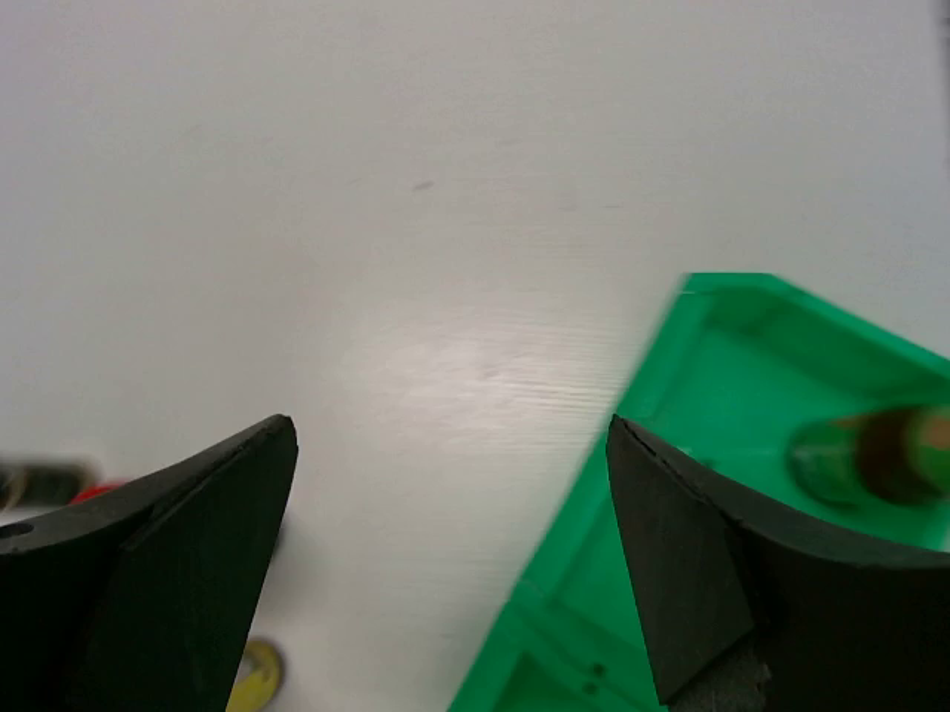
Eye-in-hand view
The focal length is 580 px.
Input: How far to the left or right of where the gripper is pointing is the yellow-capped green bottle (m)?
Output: 0.207 m right
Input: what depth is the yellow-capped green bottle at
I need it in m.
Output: 0.280 m
